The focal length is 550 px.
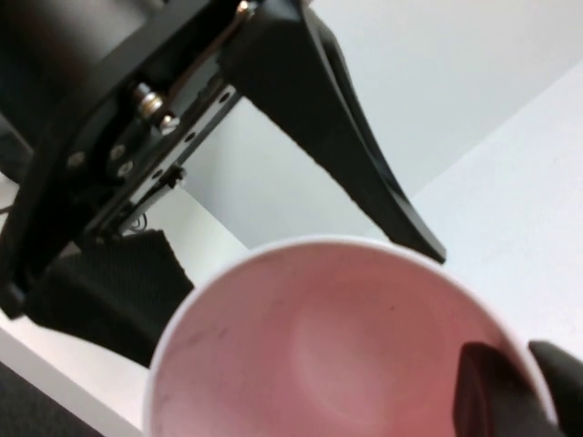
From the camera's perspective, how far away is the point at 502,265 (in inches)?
27.04

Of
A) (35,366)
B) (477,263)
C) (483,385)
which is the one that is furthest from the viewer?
(477,263)

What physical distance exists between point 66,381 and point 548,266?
52.4 cm

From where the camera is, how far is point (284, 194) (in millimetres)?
978

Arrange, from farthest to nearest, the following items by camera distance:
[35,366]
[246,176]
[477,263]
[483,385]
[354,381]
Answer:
1. [246,176]
2. [477,263]
3. [35,366]
4. [354,381]
5. [483,385]

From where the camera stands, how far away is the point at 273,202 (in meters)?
0.986

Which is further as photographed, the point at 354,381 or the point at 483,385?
the point at 354,381

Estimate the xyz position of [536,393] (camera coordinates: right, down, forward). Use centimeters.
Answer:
(4.1, 2.8, 9.1)

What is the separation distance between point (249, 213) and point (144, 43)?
889 mm

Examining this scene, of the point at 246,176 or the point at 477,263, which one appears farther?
the point at 246,176

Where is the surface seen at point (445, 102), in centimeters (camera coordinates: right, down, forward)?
(24.1, -18.4, 82.7)

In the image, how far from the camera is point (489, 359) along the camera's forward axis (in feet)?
0.335

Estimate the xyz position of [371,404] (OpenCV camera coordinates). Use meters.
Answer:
(0.024, 0.051, 0.156)

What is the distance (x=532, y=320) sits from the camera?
61.0 centimetres

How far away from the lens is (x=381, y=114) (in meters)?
0.835

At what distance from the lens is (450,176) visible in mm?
850

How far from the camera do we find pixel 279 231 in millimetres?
1010

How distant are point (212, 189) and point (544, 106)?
0.545 metres

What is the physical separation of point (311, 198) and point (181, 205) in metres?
0.229

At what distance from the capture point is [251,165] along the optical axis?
957 mm

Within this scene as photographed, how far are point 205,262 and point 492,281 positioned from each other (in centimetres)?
39.3

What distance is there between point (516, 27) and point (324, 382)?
2.551 feet

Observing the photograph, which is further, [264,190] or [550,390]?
[264,190]
